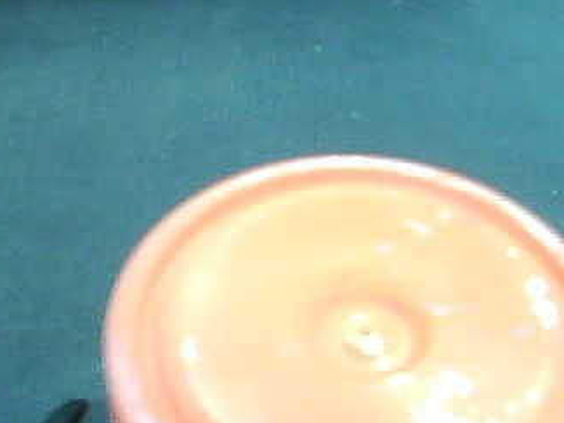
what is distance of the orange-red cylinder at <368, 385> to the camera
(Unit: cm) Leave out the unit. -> 8
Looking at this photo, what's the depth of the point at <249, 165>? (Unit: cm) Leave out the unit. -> 63
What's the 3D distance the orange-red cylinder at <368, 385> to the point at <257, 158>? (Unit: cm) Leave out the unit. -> 57
